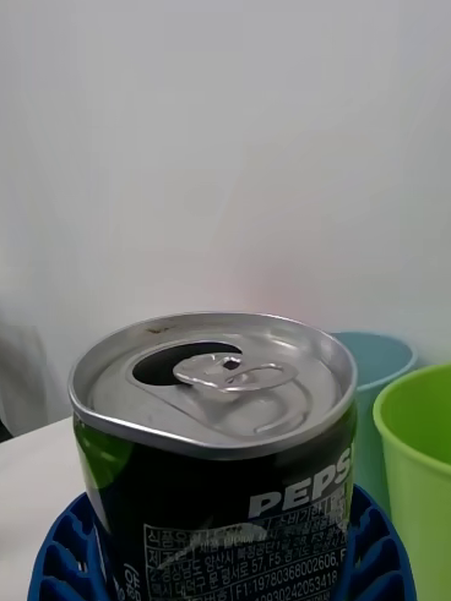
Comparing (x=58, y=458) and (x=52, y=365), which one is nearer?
(x=58, y=458)

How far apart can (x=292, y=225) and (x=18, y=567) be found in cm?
50.0

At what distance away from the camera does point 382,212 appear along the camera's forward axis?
1.380ft

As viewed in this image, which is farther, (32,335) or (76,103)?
(32,335)

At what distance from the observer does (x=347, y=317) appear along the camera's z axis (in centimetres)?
48.1

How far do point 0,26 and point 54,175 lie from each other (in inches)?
13.65

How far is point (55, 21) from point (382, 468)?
0.874 meters

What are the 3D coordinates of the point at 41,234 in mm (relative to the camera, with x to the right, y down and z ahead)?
(-467, -167, 1221)

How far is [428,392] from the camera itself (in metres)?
0.338

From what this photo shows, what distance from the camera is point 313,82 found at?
0.447 m

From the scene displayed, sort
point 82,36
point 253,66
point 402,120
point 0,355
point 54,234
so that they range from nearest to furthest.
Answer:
point 402,120
point 253,66
point 82,36
point 54,234
point 0,355

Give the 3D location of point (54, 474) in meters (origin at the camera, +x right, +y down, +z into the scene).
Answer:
(-0.277, 0.282, 0.758)

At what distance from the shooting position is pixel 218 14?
52.0cm

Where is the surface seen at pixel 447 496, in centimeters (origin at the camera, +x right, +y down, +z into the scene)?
(10.5, 9.3, 22.2)

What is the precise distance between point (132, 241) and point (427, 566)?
2.237 ft

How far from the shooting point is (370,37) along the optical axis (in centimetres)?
39.2

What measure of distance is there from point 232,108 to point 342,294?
0.240m

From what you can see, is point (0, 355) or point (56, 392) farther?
point (0, 355)

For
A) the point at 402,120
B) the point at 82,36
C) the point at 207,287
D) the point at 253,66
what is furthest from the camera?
the point at 82,36

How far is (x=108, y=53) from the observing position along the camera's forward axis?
2.383 ft

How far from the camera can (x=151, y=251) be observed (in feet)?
2.571

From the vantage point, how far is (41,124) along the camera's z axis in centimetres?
102.0

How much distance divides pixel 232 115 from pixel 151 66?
7.05 inches
